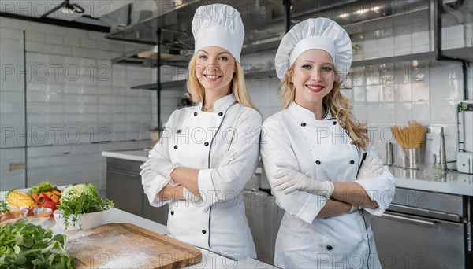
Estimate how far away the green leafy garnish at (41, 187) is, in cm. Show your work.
Edge pixels: (29, 192), (56, 186)
Real size ≈ 13.1 cm
Size in the image = √((56 − 29)² + (192 − 186)²) = 28 px
Focal length ≈ 390 px
Depth = focal length × real size ÷ size in the image = 390 × 13.1 ÷ 28 = 182.5 cm
